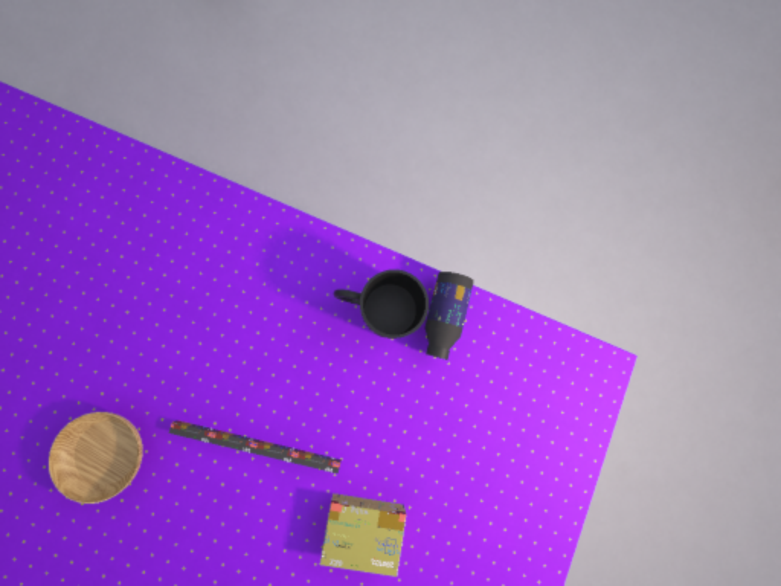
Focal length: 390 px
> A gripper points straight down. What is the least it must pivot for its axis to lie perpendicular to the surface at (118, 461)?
0°
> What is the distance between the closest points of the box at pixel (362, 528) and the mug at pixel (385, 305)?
21 centimeters
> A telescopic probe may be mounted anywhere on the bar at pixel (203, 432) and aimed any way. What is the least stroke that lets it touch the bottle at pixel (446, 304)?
18 centimeters
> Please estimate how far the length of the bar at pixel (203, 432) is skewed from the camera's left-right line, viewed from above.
14°
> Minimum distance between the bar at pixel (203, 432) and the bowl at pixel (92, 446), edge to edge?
3 centimeters
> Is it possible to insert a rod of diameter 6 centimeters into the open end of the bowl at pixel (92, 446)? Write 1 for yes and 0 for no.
1
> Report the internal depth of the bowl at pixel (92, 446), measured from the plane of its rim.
2 centimeters
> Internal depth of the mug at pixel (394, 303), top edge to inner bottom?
8 centimeters
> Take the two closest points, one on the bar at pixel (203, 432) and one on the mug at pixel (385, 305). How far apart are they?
17 centimeters
